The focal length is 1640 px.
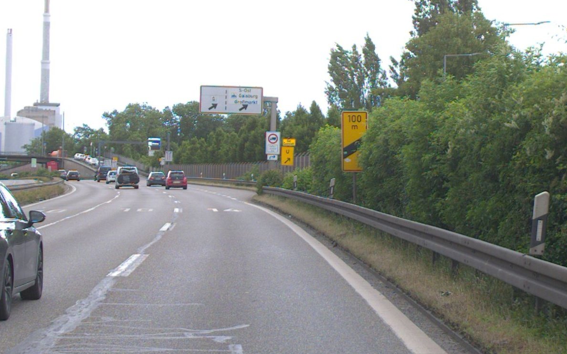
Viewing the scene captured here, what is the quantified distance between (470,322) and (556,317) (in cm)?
145

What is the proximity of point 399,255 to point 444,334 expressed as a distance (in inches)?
405

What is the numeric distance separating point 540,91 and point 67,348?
7.19 metres

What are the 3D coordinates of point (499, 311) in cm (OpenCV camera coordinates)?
(209, 129, 1578)

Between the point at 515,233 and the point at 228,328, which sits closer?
the point at 228,328

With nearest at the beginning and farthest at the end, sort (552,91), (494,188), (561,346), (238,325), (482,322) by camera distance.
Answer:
(561,346), (482,322), (238,325), (552,91), (494,188)

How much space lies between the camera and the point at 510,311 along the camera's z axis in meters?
15.3

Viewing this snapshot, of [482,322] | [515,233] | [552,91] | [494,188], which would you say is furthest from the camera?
[494,188]

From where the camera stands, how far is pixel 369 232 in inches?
1338

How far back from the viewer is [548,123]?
677 inches

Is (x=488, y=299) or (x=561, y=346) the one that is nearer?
(x=561, y=346)

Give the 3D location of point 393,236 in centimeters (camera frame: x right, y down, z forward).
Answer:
(198, 107, 2943)

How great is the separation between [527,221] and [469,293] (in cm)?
182

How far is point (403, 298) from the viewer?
2004 cm

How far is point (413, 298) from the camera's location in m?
19.5

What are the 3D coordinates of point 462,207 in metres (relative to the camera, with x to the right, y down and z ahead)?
(2.69, 0.46, 24.61)

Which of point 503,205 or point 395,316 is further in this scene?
point 503,205

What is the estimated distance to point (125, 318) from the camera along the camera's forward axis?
16964 mm

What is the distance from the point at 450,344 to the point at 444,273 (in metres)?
6.63

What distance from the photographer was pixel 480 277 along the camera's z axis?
18.4 m

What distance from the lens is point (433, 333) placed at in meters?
15.6

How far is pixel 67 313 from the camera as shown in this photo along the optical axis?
1747 cm

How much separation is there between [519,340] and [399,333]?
2549 millimetres
